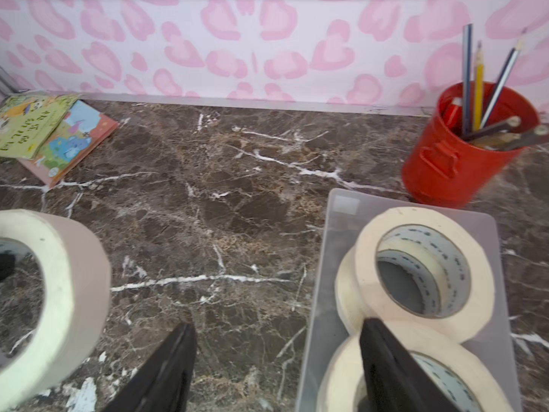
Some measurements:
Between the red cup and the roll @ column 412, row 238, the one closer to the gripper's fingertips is the roll.
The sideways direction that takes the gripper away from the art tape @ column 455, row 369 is left.
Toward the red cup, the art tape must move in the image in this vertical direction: up.
